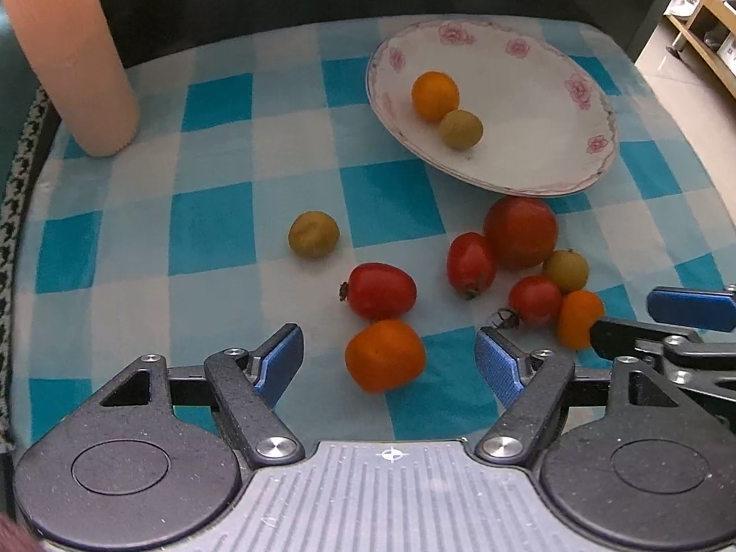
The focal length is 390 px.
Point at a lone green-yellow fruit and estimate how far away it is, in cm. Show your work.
Pixel: (313, 233)
Endpoints: (288, 235), (339, 235)
Apparent size = 339 - 288 = 51 px
Real size ≈ 2.8 cm
Depth = focal length × real size / apparent size = 390 × 2.8 / 51 = 21.4 cm
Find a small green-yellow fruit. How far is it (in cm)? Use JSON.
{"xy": [461, 129], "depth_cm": 23.2}
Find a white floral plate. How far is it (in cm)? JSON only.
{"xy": [547, 145], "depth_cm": 25.8}
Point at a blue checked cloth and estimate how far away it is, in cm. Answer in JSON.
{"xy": [213, 227], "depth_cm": 21.5}
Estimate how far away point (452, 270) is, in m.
0.204
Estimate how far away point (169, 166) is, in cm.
23.0
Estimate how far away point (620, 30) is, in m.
0.355
